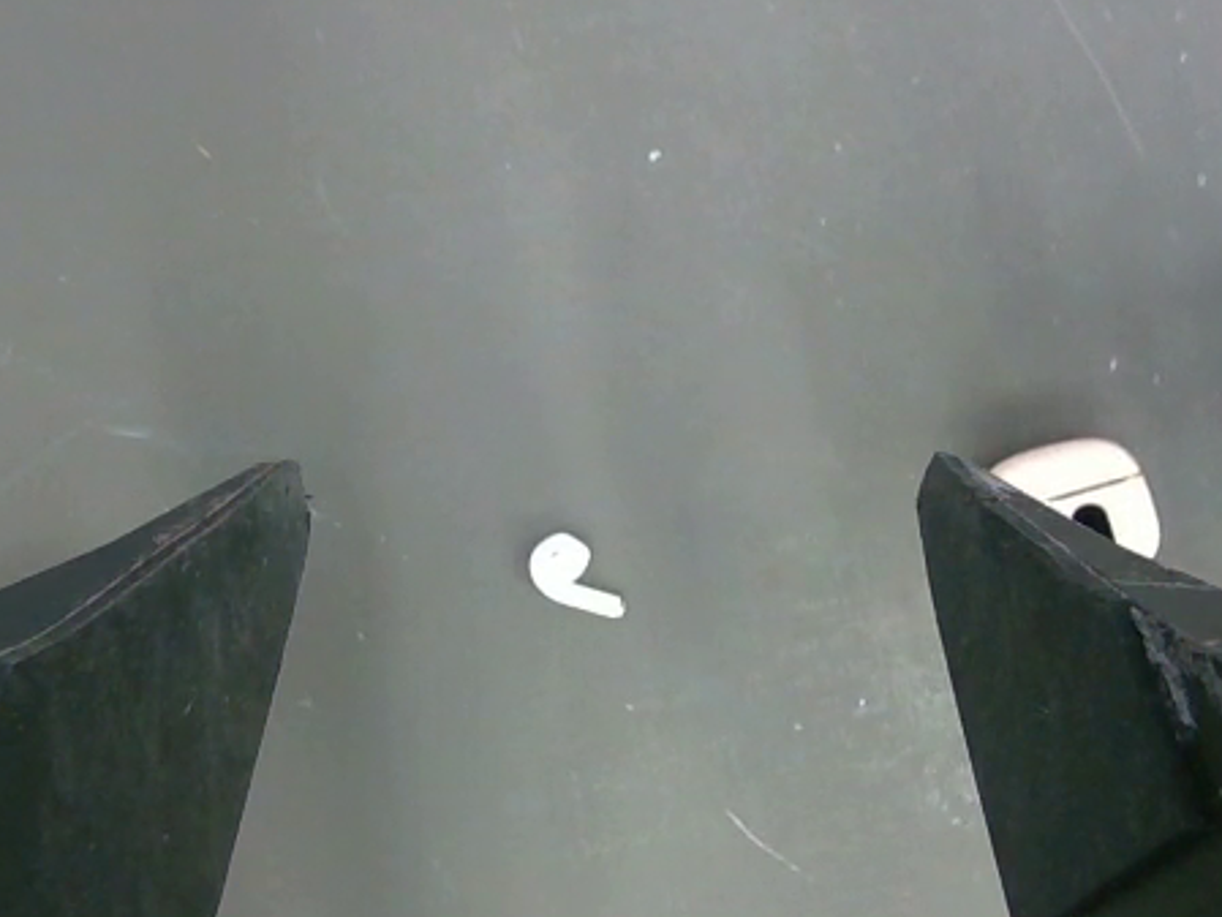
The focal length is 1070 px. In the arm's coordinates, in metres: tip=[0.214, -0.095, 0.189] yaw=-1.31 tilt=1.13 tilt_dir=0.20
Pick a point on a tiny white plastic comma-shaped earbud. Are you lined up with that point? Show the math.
Tiny white plastic comma-shaped earbud: pixel (562, 559)
Going straight down, the gripper lands at: (543, 558)
Error right in the image ≈ 0.006 m
Error up in the image ≈ -0.001 m
Image right, in the arm's axes = (cos(yaw), sin(yaw)) = (cos(-1.31), sin(-1.31)) = (0.258, -0.966)
Image up, in the arm's axes = (-sin(yaw), cos(yaw)) = (0.966, 0.258)
Move = error right · image right + error up · image up = 0.006 · (0.258, -0.966) + (-0.001) · (0.966, 0.258) = (0.001, -0.006) m
New position = tip + move = (0.214, -0.095) + (0.001, -0.006) = (0.215, -0.101) m
Distance to move = √(0.001² + (-0.006)²) = 0.006 m
Lined up (within 0.02 m)? 0.006 < 0.02, so yes
